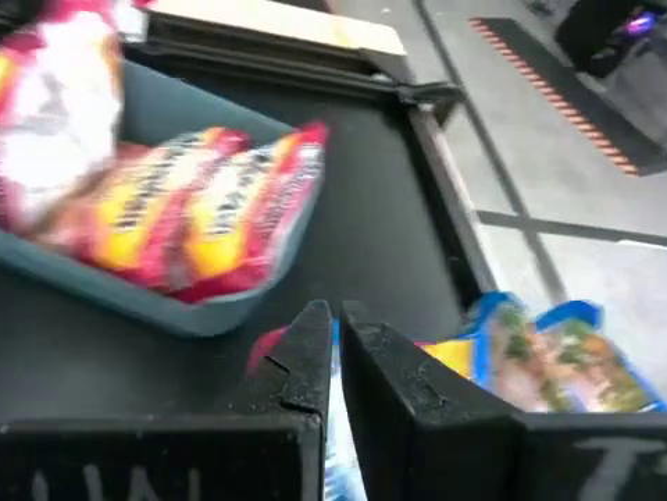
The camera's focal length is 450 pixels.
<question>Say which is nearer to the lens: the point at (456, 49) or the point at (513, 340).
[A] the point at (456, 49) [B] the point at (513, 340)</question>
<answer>B</answer>
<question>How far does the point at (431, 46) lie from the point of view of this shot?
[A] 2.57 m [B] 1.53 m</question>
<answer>A</answer>
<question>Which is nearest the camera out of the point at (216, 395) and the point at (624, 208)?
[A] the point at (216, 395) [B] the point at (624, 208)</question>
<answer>A</answer>
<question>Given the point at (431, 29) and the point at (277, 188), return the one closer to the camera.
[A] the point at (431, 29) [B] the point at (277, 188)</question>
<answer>B</answer>
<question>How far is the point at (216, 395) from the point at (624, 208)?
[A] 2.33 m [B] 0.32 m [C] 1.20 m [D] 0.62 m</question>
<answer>A</answer>
